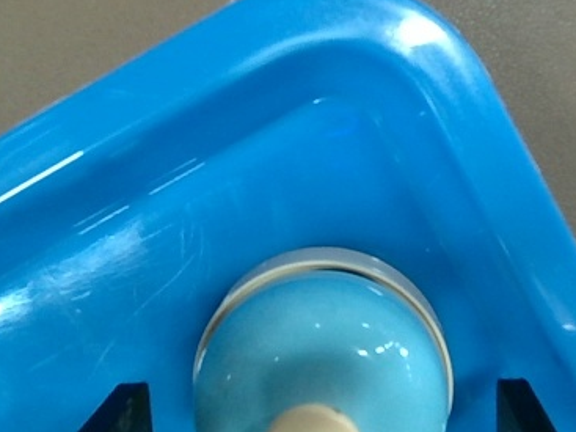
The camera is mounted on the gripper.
The surface at (248, 181) lies at roughly 157 mm from the camera.
The surface at (151, 201) lies at roughly 160 mm from the camera.
The surface at (300, 302) lies at roughly 131 mm from the camera.
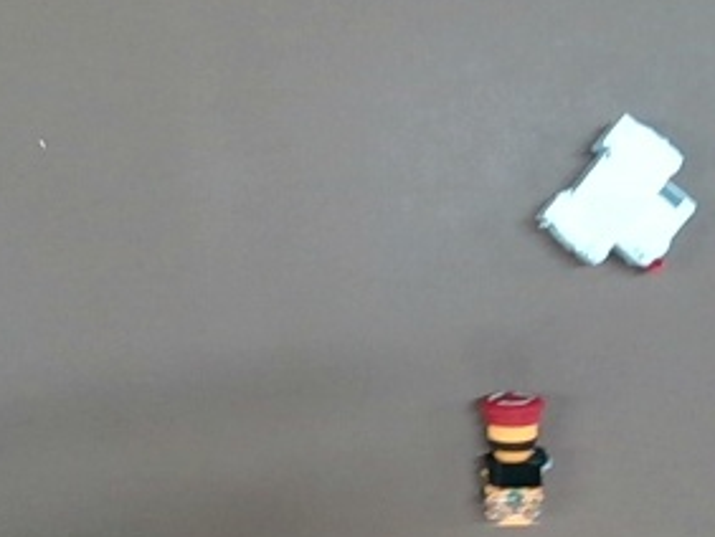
The surface at (483, 404) lies at roughly 602 mm from the camera.
The surface at (275, 482) lies at roughly 612 mm from the camera.
The surface at (396, 305) lies at roughly 605 mm from the camera.
